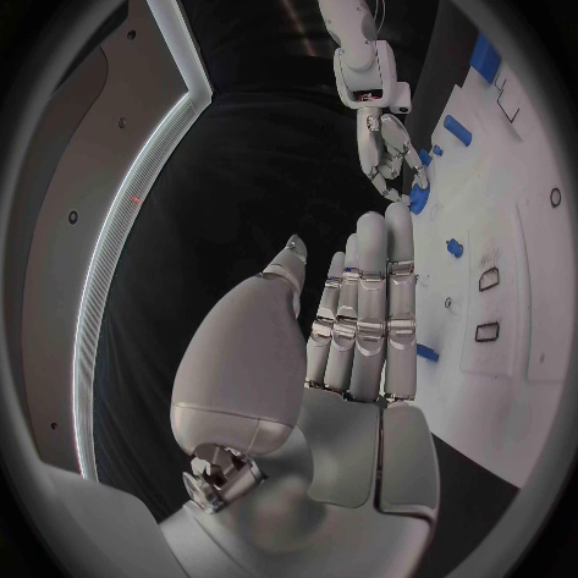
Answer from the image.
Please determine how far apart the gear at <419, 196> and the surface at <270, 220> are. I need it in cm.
Around 57.7 cm.
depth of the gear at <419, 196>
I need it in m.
Around 0.233 m.
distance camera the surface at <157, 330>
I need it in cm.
Around 66.7 cm.
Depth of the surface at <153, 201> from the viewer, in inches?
Around 33.8 in.
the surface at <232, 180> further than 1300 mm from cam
No.
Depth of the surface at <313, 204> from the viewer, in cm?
Around 69.6 cm.
